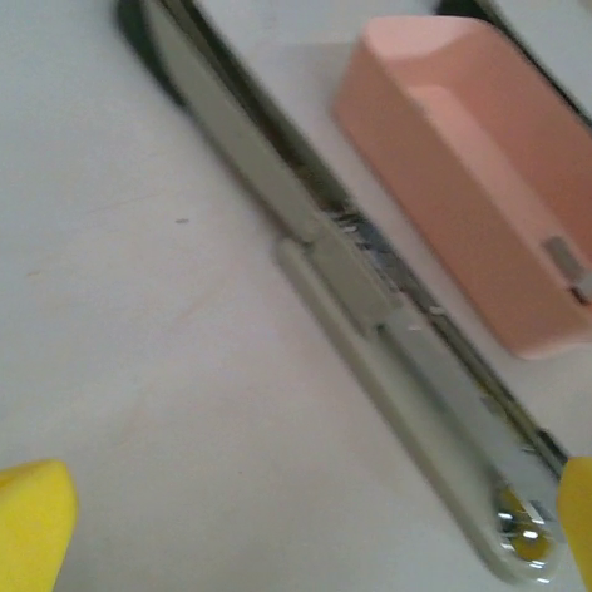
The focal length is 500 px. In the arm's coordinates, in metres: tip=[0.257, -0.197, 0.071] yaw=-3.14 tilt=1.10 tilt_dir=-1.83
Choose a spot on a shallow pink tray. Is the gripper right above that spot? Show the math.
Shallow pink tray: at (560, 250)
Spot straight below the gripper: (224, 529)
Error right in the image ≈ 0.178 m
Error up in the image ≈ 0.155 m
Image right, in the arm's axes = (cos(yaw), sin(yaw)) = (cos(-3.14), sin(-3.14)) = (-1.000, -0.002)
Image up, in the arm's axes = (-sin(yaw), cos(yaw)) = (0.002, -1.000)
Move = error right × image right + error up × image up = 0.178 × (-1.000, -0.002) + 0.155 × (0.002, -1.000) = (-0.178, -0.155) m
Goal = tip + move = (0.257, -0.197) + (-0.178, -0.155) = (0.079, -0.352) m
Length of the move = √((-0.178)² + (-0.155)²) = 0.236 m
Lined up (within 0.02 m)? 0.236 ≥ 0.02, so no
